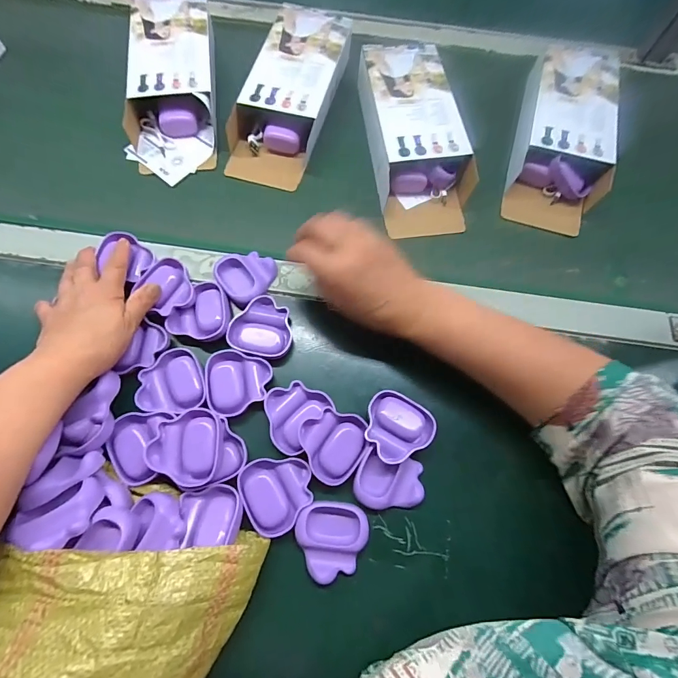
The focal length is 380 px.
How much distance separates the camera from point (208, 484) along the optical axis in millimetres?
321

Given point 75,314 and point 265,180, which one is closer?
point 75,314

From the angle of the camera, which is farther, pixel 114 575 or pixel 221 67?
pixel 221 67

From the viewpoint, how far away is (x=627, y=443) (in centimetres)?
27.4

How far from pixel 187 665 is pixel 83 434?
0.191 m

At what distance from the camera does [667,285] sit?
40.1 cm

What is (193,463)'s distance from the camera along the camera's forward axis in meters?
0.322

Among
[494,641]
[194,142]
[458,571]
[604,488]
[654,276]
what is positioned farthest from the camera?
[194,142]

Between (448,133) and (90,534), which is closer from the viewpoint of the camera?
(90,534)

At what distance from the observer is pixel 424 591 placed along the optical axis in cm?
31.5

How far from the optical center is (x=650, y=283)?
1.347 ft

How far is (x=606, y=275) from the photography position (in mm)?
425

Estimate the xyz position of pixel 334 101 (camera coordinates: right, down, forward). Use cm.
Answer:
(-0.6, -31.3, 49.4)

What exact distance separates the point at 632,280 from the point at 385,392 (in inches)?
12.26

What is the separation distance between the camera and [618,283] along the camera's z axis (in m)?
0.415

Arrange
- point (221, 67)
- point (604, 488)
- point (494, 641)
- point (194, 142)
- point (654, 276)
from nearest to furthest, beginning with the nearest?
point (494, 641) < point (604, 488) < point (654, 276) < point (194, 142) < point (221, 67)

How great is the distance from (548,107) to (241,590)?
0.572 metres

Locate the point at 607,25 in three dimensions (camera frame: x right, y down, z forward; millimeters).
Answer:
(445, -519, 621)

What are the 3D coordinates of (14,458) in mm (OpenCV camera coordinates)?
(-223, 82, 258)

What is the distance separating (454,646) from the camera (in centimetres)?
24.3

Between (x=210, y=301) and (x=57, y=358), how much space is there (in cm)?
13.6

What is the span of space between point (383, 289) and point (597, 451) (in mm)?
209
